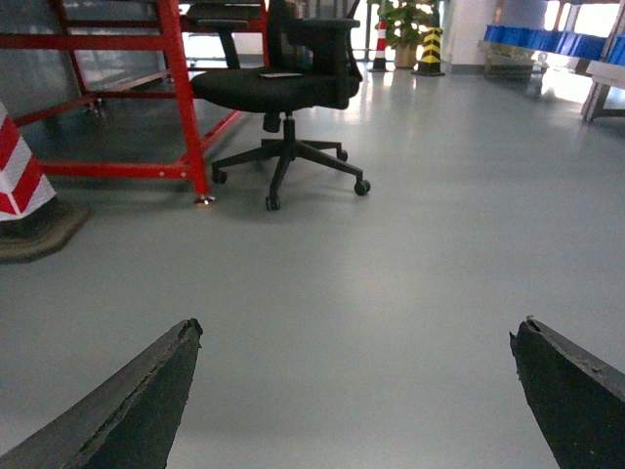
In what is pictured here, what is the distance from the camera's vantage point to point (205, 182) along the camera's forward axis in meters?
1.447

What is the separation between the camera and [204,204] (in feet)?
4.871

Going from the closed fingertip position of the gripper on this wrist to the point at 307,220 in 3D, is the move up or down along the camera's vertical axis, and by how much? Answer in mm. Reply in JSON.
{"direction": "up", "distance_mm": 105}

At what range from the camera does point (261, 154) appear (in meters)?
1.608

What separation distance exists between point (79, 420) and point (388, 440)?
719 mm

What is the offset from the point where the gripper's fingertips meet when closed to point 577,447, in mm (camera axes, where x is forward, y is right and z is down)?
(-23, 43, 18)

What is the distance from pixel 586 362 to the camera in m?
0.078

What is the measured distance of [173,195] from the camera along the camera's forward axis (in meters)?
1.550

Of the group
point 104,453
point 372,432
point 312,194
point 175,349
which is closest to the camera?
point 104,453

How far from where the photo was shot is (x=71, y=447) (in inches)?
2.46

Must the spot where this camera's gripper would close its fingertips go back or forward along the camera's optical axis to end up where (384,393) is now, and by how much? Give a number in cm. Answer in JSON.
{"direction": "forward", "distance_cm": 67.0}

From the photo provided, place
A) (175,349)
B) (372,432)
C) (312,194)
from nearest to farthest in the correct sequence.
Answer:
(175,349) < (372,432) < (312,194)

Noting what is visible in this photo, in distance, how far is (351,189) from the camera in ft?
5.264

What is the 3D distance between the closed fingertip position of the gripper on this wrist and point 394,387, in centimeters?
74.8

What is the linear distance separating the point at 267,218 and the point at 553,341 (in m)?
1.332

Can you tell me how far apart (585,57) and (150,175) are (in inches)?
104.51

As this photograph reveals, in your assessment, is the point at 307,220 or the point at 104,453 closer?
the point at 104,453

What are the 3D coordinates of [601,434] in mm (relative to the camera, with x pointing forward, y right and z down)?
(72, 52, 35)

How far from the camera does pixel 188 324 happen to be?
0.097m

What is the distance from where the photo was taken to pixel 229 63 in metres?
1.598

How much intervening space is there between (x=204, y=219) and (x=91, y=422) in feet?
4.505

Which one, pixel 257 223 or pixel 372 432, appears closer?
pixel 372 432

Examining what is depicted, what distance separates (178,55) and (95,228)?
638mm

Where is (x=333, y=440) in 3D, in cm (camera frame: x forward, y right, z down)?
(69.1, 2.6, 34.9)

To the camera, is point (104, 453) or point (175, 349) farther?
point (175, 349)

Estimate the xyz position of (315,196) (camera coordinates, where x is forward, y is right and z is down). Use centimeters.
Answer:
(153.9, -1.1, -18.4)

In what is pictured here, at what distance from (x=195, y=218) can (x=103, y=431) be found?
1.391m
